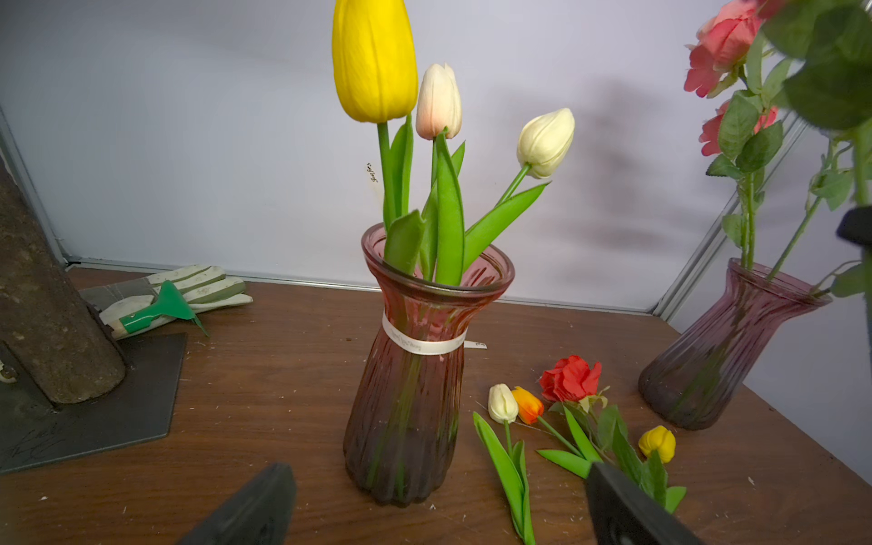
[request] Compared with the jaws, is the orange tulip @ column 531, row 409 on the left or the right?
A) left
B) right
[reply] B
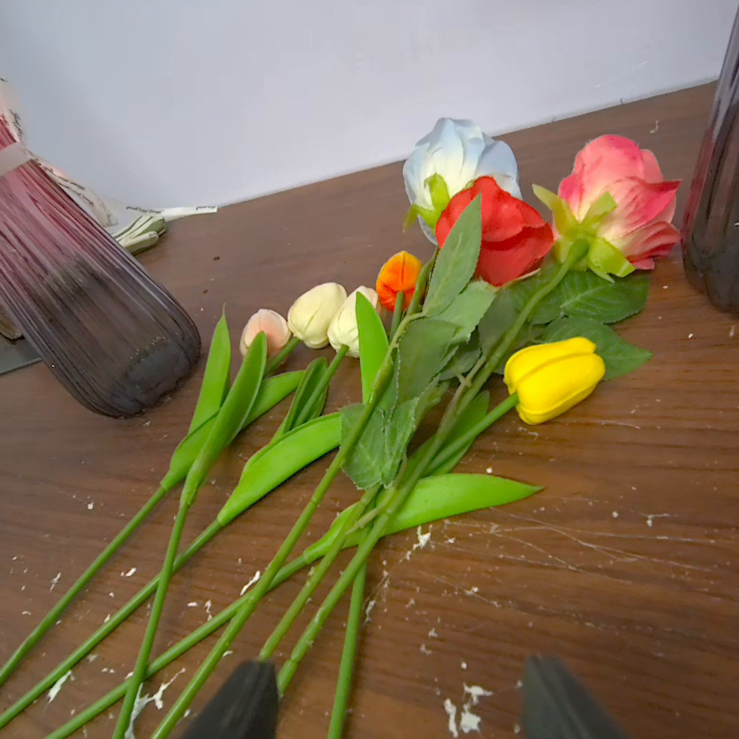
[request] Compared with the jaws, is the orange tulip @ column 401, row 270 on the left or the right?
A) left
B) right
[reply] B
